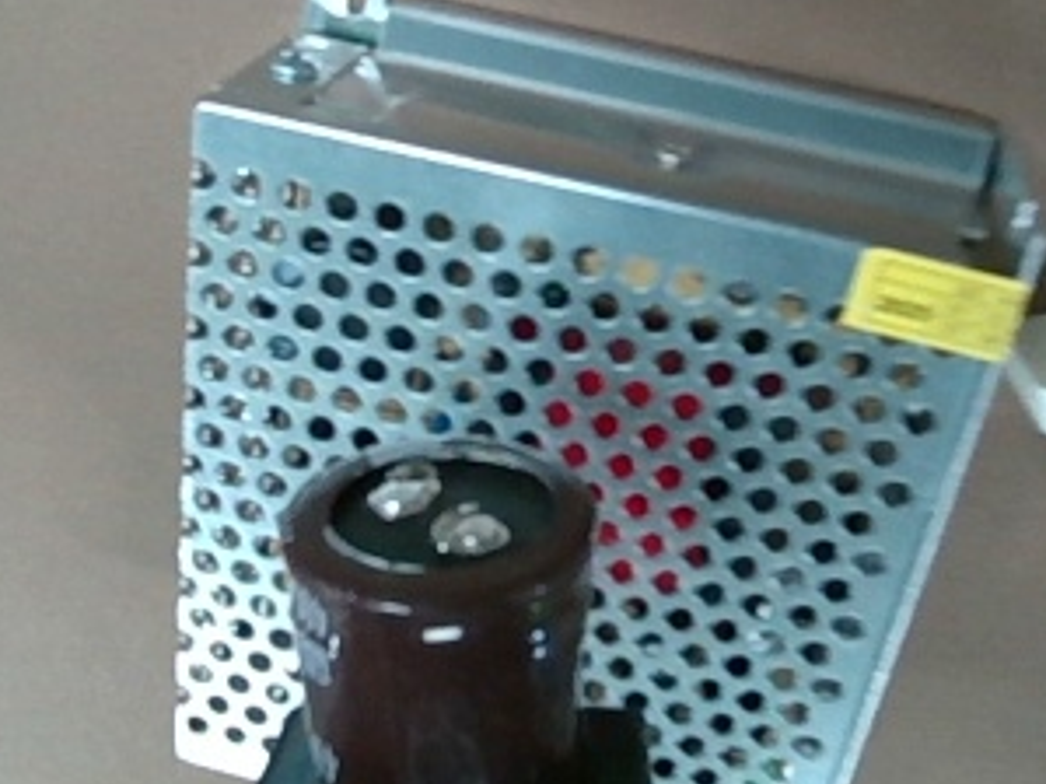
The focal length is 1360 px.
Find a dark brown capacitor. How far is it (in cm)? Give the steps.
Location: (439, 764)
Edge pixels: (312, 760), (585, 765)
Size in the image = √((585 − 312)² + (765 − 760)²) = 273 px
Physical size ≈ 2.6 cm
Distance from the camera = focal length × physical size / size in the image = 1360 × 2.6 / 273 = 13.0 cm
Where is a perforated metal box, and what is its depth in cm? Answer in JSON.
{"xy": [603, 411], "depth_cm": 16.7}
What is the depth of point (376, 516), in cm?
12.7
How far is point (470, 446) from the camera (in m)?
0.139
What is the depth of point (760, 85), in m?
0.179
